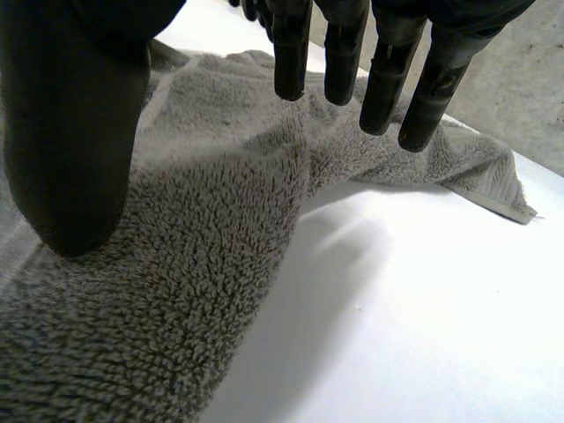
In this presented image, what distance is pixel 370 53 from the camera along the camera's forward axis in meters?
0.729

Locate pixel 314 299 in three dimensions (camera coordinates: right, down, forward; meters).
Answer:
(0.016, 0.042, 0.161)

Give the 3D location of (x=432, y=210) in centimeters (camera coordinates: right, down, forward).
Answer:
(12.4, 0.1, 28.0)

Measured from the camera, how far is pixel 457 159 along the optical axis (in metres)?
0.303

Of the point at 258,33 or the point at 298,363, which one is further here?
the point at 258,33

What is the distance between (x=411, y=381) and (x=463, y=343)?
0.145 ft

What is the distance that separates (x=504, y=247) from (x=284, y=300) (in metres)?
0.211

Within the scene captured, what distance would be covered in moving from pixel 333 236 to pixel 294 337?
0.254ft

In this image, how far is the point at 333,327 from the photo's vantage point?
0.500 feet

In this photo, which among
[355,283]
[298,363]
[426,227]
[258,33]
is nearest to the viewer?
[298,363]

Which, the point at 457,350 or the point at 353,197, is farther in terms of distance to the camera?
the point at 353,197

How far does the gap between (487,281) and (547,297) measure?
0.163 ft

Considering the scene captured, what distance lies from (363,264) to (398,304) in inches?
1.10

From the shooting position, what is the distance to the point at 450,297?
0.195m

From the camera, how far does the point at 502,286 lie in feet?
0.734

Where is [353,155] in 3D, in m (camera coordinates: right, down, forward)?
(0.056, -0.040, 0.262)

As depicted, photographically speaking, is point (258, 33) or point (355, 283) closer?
point (355, 283)

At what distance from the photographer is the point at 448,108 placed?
2.216 ft

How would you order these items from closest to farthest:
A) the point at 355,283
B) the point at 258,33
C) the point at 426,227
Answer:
the point at 355,283 < the point at 426,227 < the point at 258,33

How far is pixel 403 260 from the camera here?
8.23 inches

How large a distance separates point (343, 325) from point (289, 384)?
0.129 feet

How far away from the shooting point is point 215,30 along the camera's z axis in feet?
1.811

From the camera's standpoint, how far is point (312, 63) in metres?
0.619
